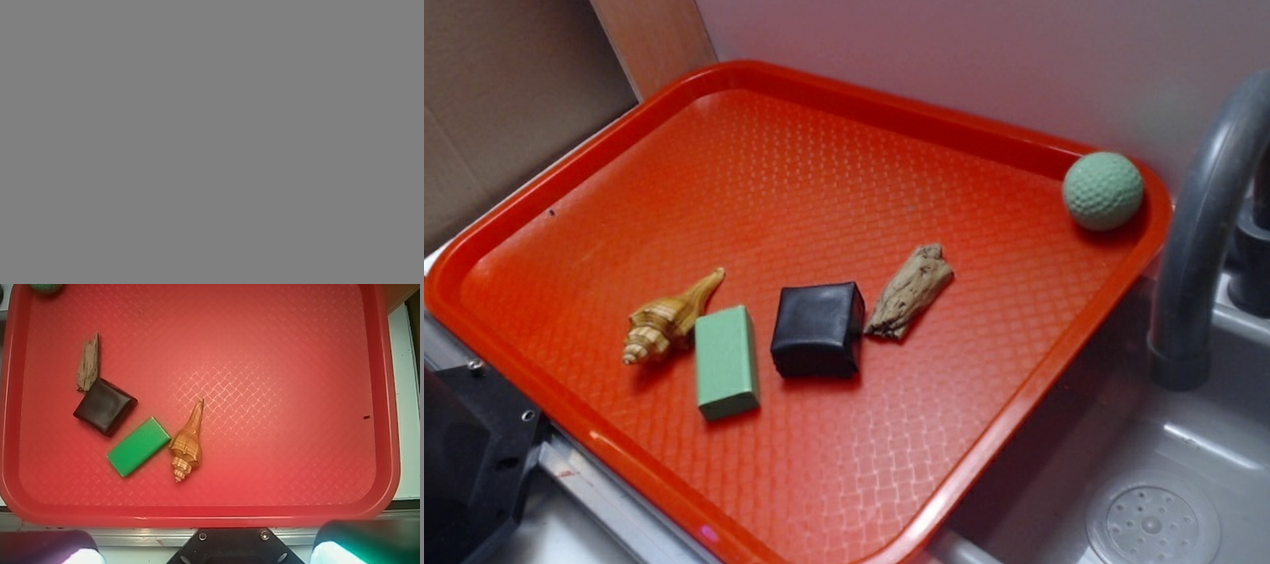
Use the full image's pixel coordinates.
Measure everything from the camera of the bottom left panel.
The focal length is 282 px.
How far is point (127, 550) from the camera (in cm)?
28.9
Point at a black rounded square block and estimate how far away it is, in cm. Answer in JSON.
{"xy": [105, 405], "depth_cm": 27.8}
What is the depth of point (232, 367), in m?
0.300
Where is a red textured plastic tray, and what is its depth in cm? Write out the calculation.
Pixel: (281, 338)
Endpoints: (1, 384), (393, 387)
Span in the image = sqrt((393 - 1)^2 + (387 - 384)^2) = 392 px
True span ≈ 41.6 cm
Depth = focal length * true span / span in the image = 282 * 41.6 / 392 = 29.9 cm
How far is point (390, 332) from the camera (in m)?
0.303
